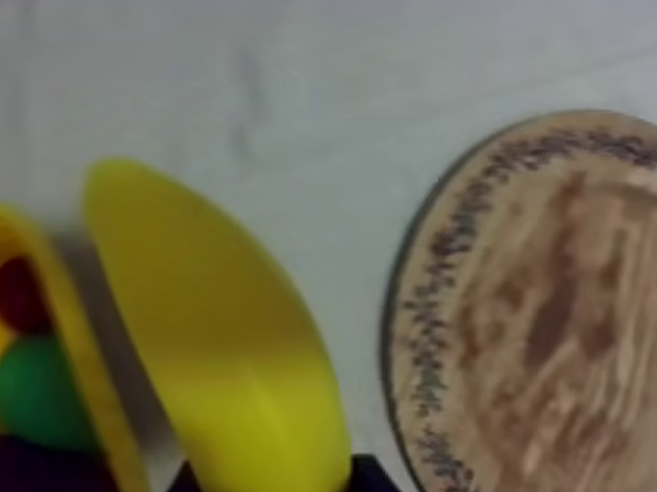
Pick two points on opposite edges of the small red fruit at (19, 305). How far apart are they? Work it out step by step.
True size ≈ 4.4 cm
Edges: (6, 261), (28, 333)
Apparent size = √((28 - 6)² + (333 - 261)²) = 75 px
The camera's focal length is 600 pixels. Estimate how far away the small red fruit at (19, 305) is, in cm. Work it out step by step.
Distance from the camera = focal length · true size / apparent size = 600 · 4.4 / 75 = 35.2 cm
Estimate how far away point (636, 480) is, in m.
0.335
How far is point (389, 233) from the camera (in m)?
0.353
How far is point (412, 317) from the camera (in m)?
0.341
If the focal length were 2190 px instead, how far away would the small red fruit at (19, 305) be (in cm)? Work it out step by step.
Distance from the camera = focal length · true size / apparent size = 2190 · 4.4 / 75 = 128.5 cm
